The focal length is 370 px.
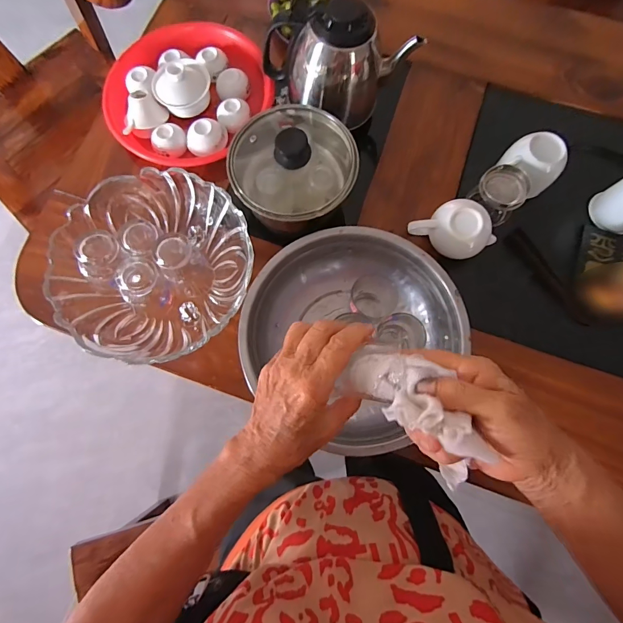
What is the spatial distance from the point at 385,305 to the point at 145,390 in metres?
0.95

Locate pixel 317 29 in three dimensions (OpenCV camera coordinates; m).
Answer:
(0.006, -0.347, 0.454)

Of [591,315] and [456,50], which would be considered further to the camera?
[456,50]

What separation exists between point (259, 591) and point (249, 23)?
78.2 centimetres

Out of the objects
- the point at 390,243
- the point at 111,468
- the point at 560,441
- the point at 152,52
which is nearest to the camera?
the point at 560,441

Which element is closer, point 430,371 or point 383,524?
point 430,371

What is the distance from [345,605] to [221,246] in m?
0.39

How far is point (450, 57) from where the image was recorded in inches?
24.03

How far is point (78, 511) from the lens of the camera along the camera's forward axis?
113.4cm

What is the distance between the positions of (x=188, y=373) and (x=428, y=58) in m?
0.62

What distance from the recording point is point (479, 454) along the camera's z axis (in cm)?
24.9

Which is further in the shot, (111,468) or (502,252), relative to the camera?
(111,468)

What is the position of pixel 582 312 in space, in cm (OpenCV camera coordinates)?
(36.3, 0.0, 51.8)

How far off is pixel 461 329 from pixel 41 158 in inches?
43.44

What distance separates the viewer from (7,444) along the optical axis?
3.744 feet

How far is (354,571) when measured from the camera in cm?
30.7

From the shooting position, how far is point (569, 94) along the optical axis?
23.56 inches

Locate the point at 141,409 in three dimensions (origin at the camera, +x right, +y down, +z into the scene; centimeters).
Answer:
(-53.9, 30.8, 117.2)

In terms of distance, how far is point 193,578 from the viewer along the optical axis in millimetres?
277

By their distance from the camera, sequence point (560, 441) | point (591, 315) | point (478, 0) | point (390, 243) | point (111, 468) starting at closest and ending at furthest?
1. point (560, 441)
2. point (390, 243)
3. point (591, 315)
4. point (478, 0)
5. point (111, 468)

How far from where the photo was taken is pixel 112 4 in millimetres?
758

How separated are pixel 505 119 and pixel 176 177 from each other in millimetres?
496

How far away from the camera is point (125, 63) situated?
56.9cm
